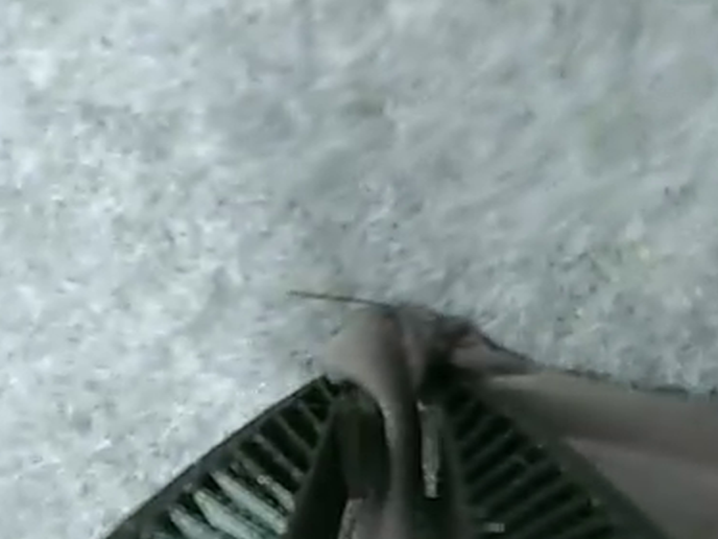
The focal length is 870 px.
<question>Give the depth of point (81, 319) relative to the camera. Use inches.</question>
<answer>4.9 in</answer>
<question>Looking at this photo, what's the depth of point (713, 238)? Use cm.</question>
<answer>10.8 cm</answer>
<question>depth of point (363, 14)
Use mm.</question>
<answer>104 mm</answer>
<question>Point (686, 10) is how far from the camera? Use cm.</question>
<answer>9.8 cm</answer>
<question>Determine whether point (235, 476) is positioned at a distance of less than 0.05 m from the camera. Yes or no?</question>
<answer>No</answer>
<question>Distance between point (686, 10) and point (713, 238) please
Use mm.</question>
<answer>29 mm</answer>
